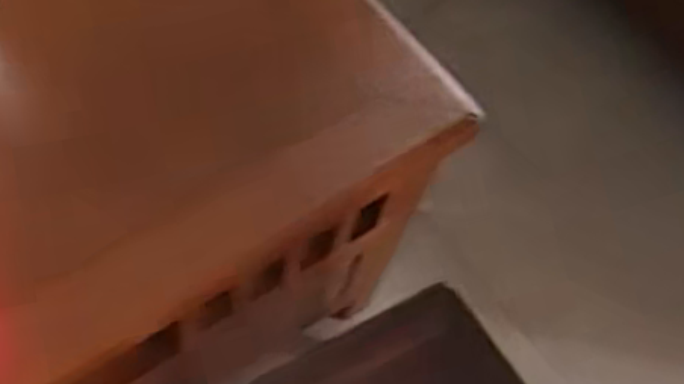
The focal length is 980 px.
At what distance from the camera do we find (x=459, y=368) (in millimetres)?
1122

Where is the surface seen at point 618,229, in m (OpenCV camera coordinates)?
(0.430, 0.060, 1.644)

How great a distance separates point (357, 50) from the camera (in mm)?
1025

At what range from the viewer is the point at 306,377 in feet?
3.681

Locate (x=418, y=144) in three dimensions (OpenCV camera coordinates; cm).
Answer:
(7.0, -4.5, 95.9)

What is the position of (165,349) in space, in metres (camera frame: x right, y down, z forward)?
(-0.183, 0.165, 0.999)

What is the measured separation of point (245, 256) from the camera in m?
0.874

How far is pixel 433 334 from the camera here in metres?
1.133

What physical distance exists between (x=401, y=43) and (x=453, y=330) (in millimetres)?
337

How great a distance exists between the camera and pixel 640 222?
1637mm

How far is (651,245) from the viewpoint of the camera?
5.330 ft

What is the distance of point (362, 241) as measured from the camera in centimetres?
110.9

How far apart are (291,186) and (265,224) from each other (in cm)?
6.1

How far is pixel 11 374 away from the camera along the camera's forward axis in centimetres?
79.6

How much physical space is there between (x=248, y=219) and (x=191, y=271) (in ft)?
0.230
